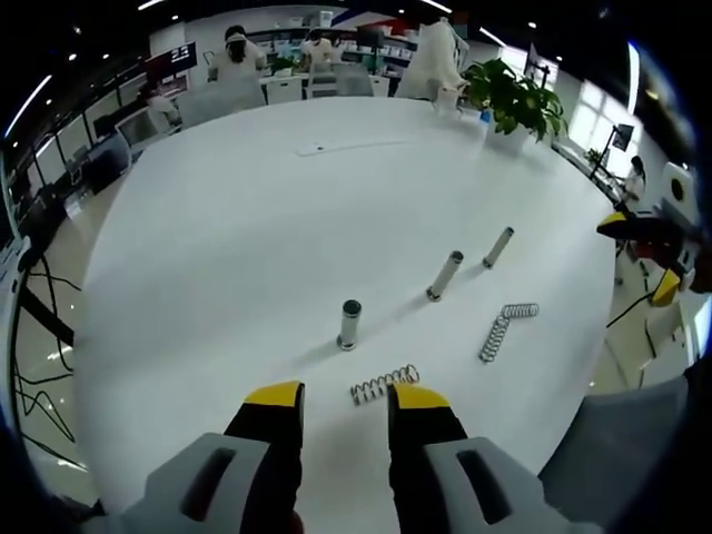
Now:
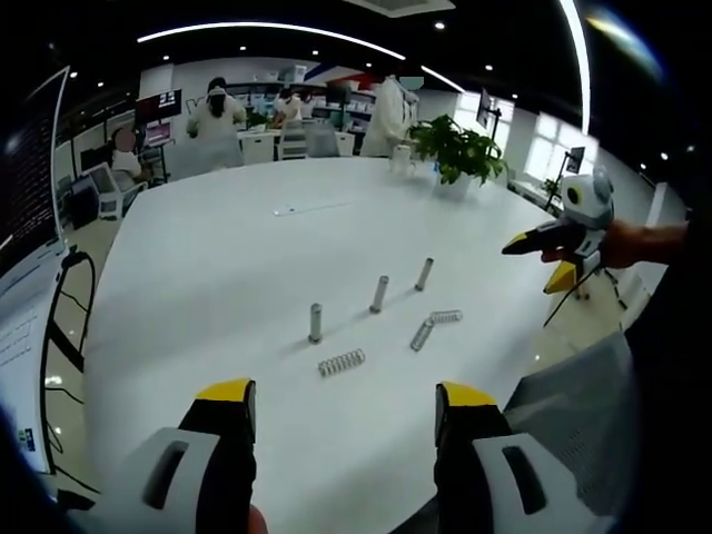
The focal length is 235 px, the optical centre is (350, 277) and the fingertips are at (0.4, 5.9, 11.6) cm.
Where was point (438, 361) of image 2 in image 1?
[511, 379]
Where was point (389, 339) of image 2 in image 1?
[451, 344]
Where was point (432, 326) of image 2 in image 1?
[505, 325]
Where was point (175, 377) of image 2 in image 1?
[176, 386]
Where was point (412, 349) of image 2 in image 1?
[480, 361]
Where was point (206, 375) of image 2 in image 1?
[214, 385]
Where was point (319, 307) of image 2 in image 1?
[357, 307]
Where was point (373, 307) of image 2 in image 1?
[431, 292]
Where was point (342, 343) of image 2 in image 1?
[385, 350]
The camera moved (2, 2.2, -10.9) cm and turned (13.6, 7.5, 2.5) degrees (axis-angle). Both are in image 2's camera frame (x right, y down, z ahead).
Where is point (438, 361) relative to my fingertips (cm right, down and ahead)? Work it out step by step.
In image 1: (511, 379)
Lens distortion: too large to triangulate
Depth ~ 27.1 cm
Right of the camera ~ 11.3 cm
Down from the camera ~ 10.6 cm
From the fingertips = (right, down, depth) - fingertips = (11.3, 10.6, 27.1) - (0.4, 5.9, 11.6) = (10.9, 4.7, 15.5) cm
Is that point where the fingertips would close? no
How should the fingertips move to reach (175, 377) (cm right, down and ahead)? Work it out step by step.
In image 1: (176, 386)
Lens distortion: too large to triangulate
Depth ~ 19.8 cm
Right of the camera ~ -20.2 cm
Down from the camera ~ 11.6 cm
From the fingertips = (right, down, depth) - fingertips = (-20.2, 11.6, 19.8) - (0.4, 5.9, 11.6) = (-20.6, 5.7, 8.2) cm
Is that point where the fingertips would close? no
